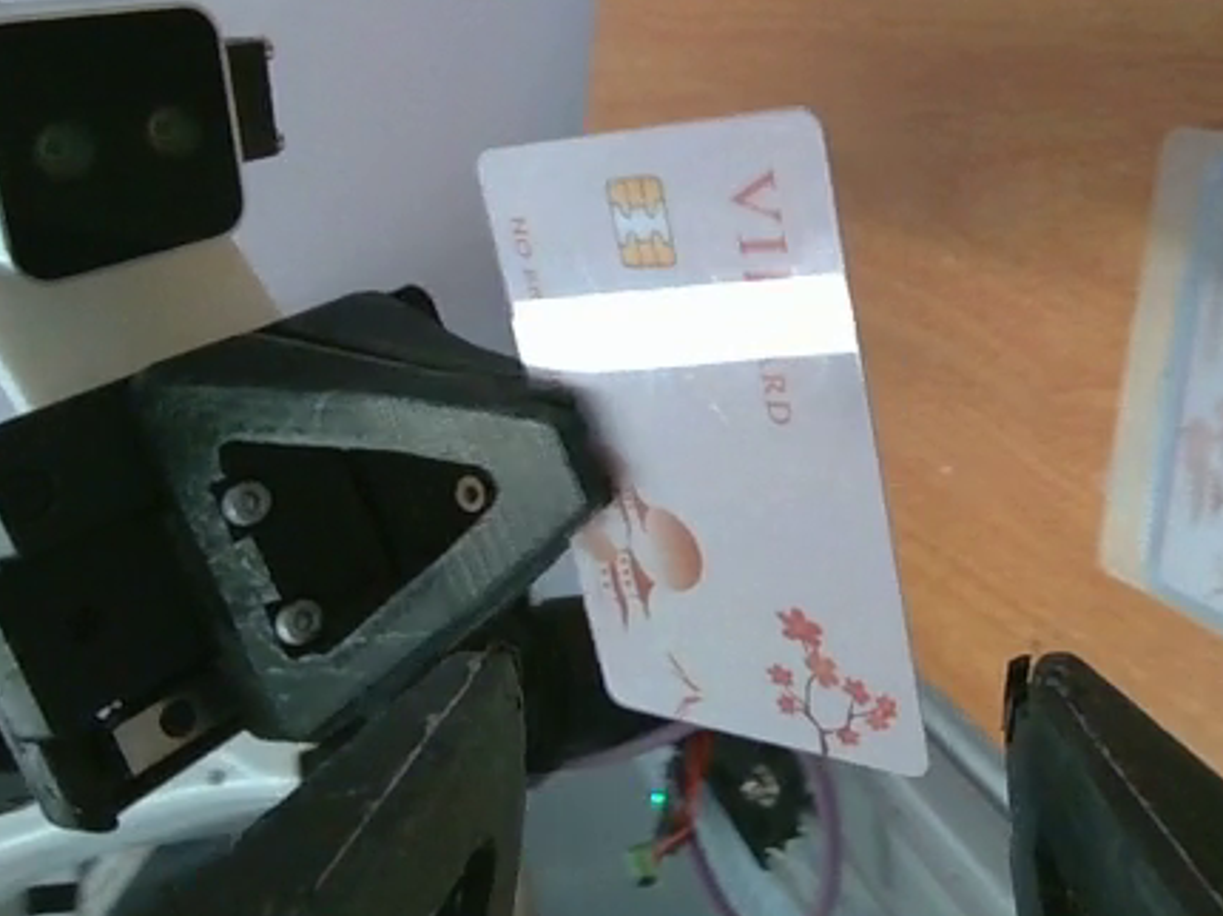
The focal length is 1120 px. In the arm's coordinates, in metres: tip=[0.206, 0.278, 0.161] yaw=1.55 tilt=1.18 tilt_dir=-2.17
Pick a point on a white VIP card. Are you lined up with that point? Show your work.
White VIP card: at (666, 251)
Spot straight below the gripper: right of the image
Offset right in the image ≈ -0.038 m
Offset up in the image ≈ 0.044 m
Image right, in the arm's axes = (cos(yaw), sin(yaw)) = (cos(1.55), sin(1.55)) = (0.021, 1.000)
Image up, in the arm's axes = (-sin(yaw), cos(yaw)) = (-1.000, 0.021)
Move = offset right × image right + offset up × image up = -0.038 × (0.021, 1.000) + 0.044 × (-1.000, 0.021) = (-0.045, -0.037) m
Target = tip + move = (0.206, 0.278) + (-0.045, -0.037) = (0.161, 0.241) m
Distance to move = √((-0.045)² + (-0.037)²) = 0.058 m
Lined up (within 0.02 m)? 0.058 ≥ 0.02, so no
